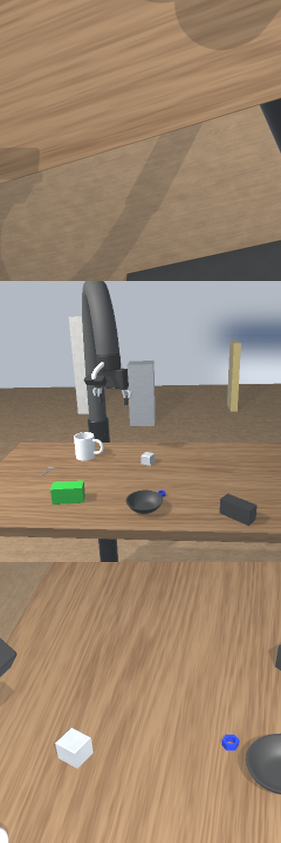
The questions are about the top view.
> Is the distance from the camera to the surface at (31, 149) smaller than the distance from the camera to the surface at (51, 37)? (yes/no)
no
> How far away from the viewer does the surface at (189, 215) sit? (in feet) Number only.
5.0
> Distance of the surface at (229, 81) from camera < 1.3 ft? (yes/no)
yes
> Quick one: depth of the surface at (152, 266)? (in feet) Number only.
5.6
